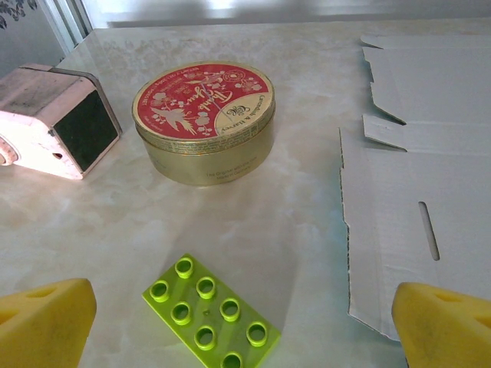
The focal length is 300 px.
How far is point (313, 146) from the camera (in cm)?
22.3
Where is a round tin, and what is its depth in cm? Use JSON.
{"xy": [203, 115], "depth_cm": 19.4}
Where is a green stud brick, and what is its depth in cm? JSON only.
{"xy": [217, 325], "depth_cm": 13.5}
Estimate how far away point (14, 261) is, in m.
0.18
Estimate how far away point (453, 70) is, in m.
0.28
